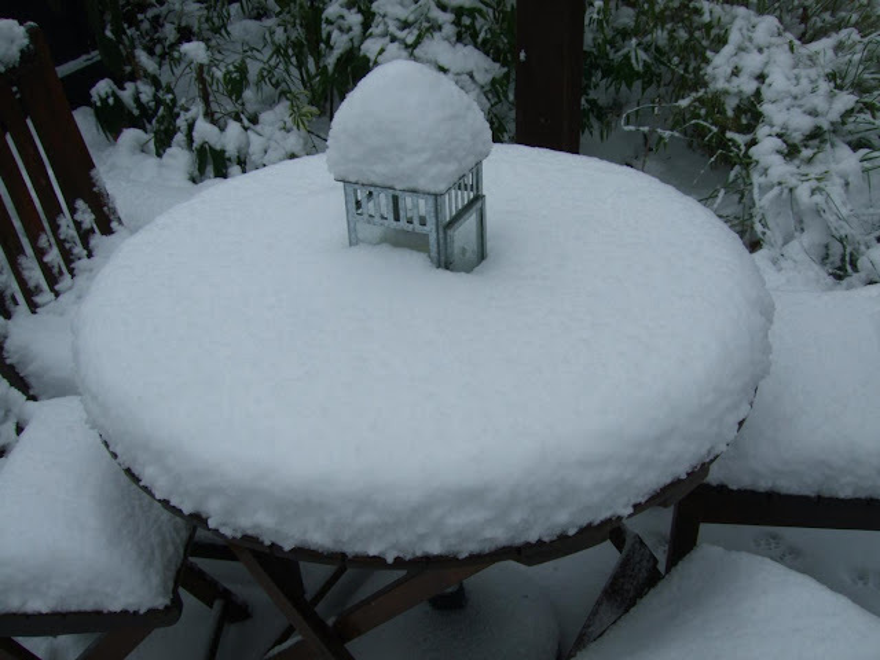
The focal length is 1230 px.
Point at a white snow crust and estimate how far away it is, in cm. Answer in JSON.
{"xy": [421, 360], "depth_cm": 171.6}
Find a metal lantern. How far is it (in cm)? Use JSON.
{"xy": [428, 217], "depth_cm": 190.3}
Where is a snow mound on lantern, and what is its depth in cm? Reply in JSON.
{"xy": [407, 131], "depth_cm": 181.4}
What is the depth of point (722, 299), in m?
1.819
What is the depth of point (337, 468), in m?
1.560
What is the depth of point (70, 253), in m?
2.681
